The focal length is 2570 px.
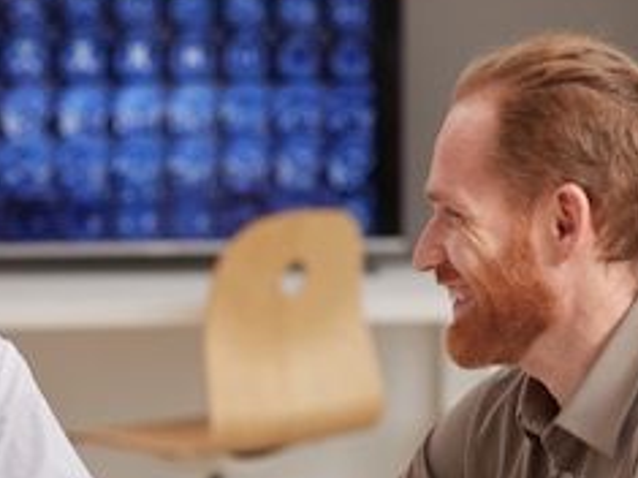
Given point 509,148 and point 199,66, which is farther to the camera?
point 199,66

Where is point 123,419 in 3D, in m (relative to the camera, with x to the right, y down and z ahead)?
(-0.44, 0.40, 5.72)

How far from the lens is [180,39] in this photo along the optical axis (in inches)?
218

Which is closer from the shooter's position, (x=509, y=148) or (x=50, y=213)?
(x=509, y=148)

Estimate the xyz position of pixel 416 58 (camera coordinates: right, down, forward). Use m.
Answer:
(0.22, -0.40, 5.76)

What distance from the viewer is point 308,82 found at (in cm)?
556

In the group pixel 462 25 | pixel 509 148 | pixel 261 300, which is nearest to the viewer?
pixel 509 148

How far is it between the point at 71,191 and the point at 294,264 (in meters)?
0.75

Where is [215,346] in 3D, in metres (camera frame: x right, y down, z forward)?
(-0.20, 0.20, 4.86)

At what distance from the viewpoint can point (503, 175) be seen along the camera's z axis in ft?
7.09

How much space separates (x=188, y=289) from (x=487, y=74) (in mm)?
3176

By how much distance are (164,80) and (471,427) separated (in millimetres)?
3279

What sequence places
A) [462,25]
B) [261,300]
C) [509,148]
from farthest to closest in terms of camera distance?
1. [462,25]
2. [261,300]
3. [509,148]

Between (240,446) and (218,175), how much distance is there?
2.74 ft

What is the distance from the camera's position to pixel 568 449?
219 centimetres

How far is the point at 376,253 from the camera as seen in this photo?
5768 mm

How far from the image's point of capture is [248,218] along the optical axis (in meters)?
5.59

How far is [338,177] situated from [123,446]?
0.91m

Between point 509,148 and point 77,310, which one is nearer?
point 509,148

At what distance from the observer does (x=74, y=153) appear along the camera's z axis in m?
5.53

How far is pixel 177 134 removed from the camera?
18.2 feet

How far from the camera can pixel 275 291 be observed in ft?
16.1

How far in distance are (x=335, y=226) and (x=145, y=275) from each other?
830mm
